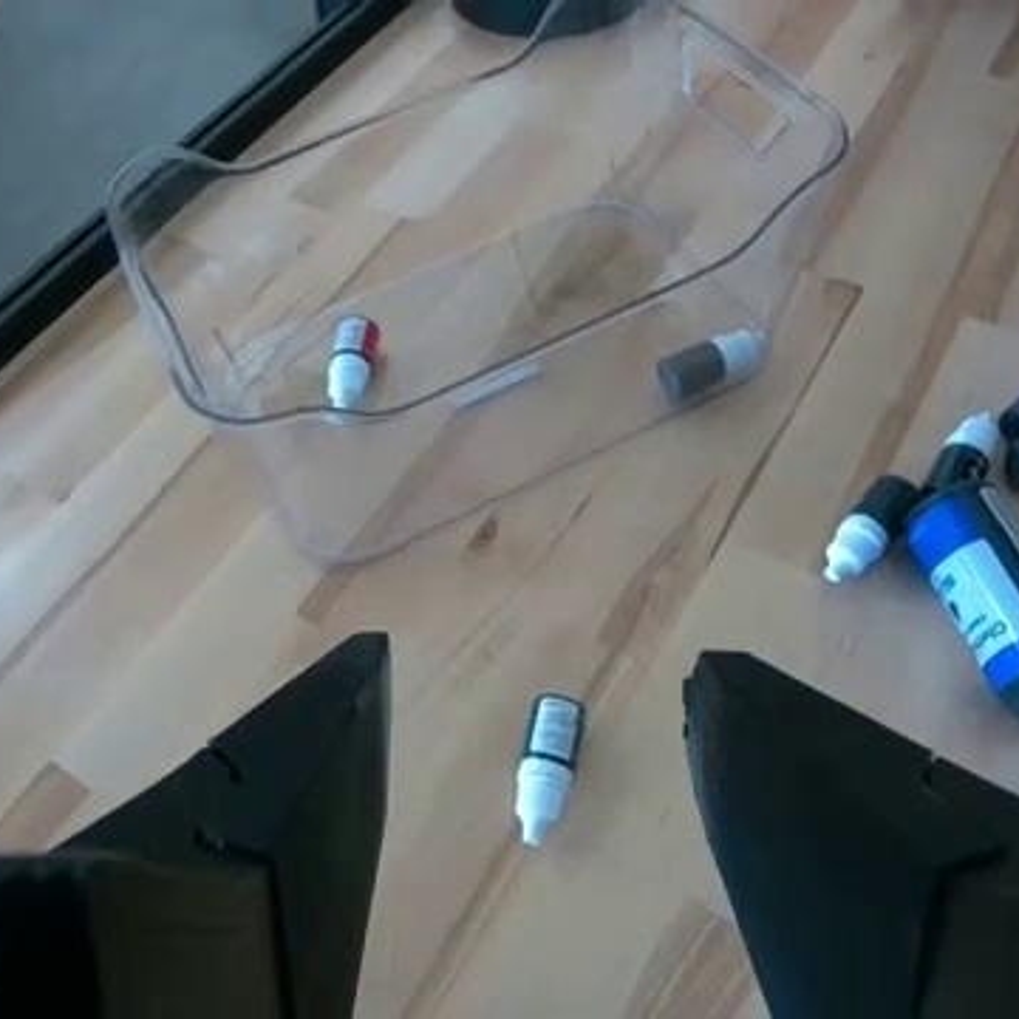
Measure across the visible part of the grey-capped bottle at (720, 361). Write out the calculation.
Real span ≈ 5.0 cm
Endpoints: (664, 386), (765, 342)
Span in pixels = sqrt((765 - 664)^2 + (386 - 342)^2) = 110 px
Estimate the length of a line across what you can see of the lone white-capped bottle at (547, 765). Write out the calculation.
Real span ≈ 4.9 cm
Endpoints: (533, 845), (560, 695)
Span in pixels = sqrt((560 - 533)^2 + (845 - 695)^2) = 152 px
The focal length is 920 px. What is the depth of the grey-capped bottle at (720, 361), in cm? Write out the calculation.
Depth = focal length * real span / span in pixels = 920 * 5.0 / 110 = 41.8 cm
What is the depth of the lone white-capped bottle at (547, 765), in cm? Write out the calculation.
Depth = focal length * real span / span in pixels = 920 * 4.9 / 152 = 29.7 cm
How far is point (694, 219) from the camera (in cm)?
46.4
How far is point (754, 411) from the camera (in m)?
0.391
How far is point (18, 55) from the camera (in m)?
2.506
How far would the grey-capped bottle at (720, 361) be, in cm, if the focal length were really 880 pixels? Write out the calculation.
Depth = focal length * real span / span in pixels = 880 * 5.0 / 110 = 40.0 cm
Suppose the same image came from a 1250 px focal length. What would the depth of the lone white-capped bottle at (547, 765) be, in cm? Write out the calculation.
Depth = focal length * real span / span in pixels = 1250 * 4.9 / 152 = 40.3 cm
